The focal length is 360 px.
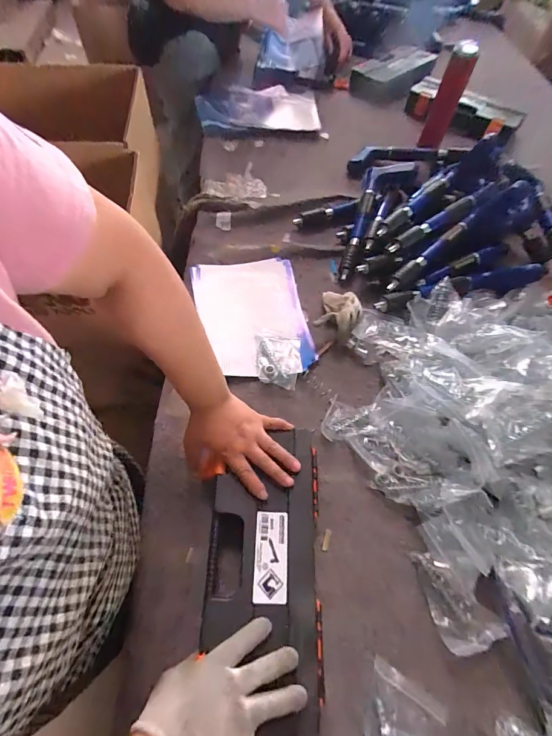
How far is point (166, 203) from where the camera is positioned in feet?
5.328

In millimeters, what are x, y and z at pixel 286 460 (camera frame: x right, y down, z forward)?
(15, 127, 494)

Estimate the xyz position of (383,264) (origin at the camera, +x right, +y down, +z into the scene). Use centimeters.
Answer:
(21.8, -21.0, 72.9)

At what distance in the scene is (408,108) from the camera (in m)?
1.216

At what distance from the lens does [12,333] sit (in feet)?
0.690

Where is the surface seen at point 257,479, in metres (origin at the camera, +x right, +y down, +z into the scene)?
(-0.025, 0.149, 0.479)

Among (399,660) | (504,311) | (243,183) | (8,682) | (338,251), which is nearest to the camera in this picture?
(8,682)

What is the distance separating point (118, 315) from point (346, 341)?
416 mm

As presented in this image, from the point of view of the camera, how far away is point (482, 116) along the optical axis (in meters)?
1.105

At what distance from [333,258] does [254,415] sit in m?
0.451

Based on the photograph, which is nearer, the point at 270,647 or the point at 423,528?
the point at 270,647

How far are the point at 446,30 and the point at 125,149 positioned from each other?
175.5 cm

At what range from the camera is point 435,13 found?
149.3cm

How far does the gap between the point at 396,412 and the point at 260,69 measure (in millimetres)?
1417

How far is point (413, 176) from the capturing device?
2.769 ft

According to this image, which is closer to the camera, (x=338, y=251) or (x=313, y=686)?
(x=313, y=686)

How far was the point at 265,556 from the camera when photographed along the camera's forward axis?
44.7 centimetres

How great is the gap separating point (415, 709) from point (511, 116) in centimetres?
143.4

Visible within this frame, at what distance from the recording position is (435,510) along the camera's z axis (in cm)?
51.0

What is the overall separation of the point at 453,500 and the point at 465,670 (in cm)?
19.2

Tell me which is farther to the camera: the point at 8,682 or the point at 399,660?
the point at 399,660

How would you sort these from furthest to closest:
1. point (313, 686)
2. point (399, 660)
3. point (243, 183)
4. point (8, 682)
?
point (243, 183), point (399, 660), point (313, 686), point (8, 682)

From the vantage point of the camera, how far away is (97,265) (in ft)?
1.155
